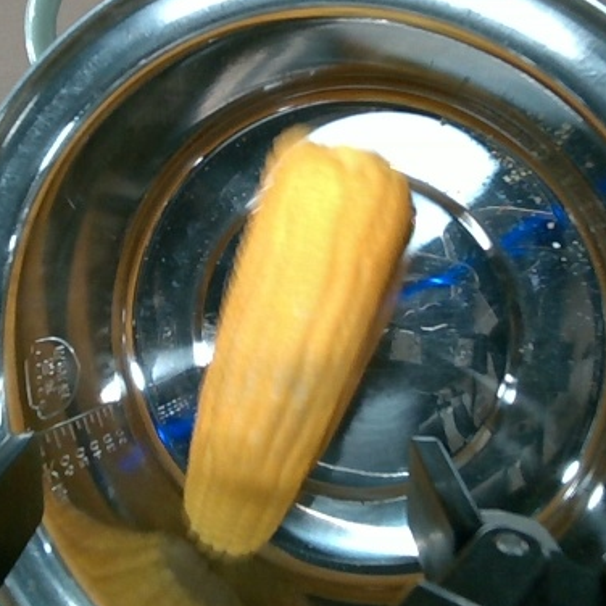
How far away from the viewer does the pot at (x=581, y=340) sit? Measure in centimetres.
I'd estimate 21.3cm.
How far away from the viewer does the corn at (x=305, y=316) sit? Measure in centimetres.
I'd estimate 19.4cm.
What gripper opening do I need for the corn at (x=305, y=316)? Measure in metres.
It measures about 0.049m.
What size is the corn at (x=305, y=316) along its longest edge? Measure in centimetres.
It comes to about 14.2cm.
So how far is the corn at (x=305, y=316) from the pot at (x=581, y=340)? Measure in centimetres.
roughly 9.8cm
